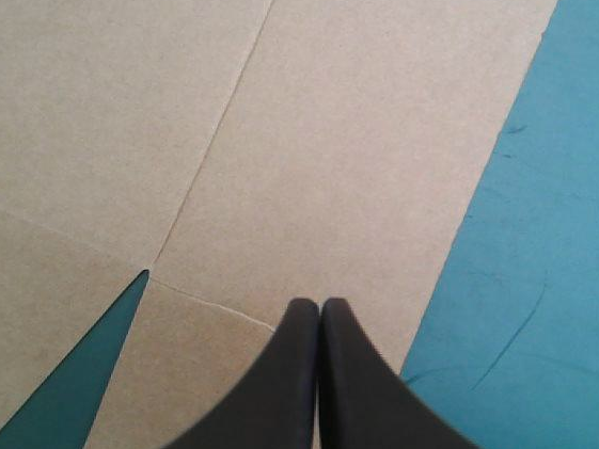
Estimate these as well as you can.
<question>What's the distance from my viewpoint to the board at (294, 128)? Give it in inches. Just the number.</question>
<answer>7.8</answer>
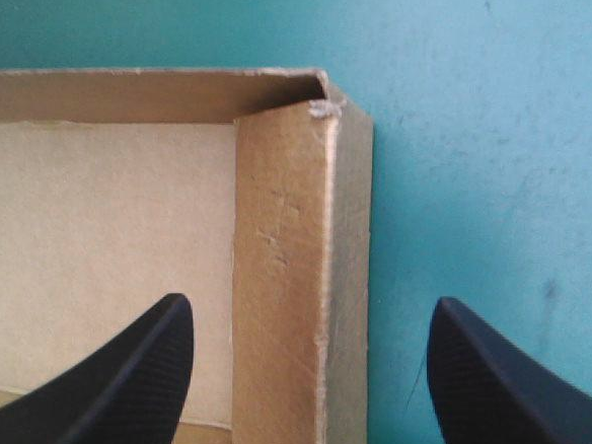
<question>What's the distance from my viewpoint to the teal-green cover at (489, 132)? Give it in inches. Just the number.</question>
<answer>9.7</answer>
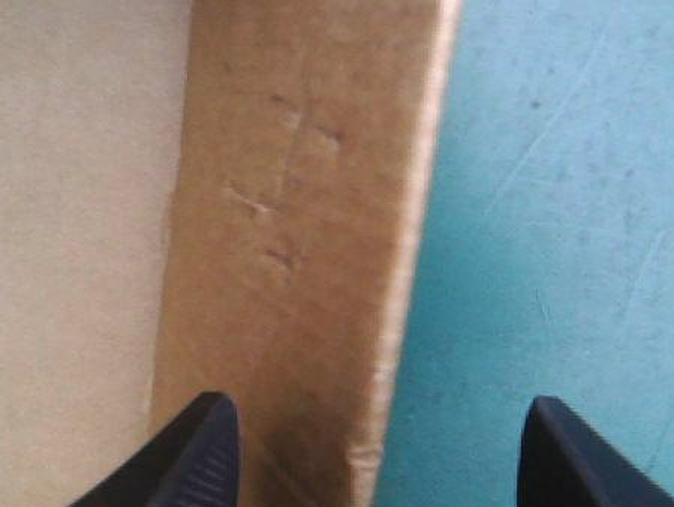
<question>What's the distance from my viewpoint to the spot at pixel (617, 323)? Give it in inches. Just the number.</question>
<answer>8.0</answer>
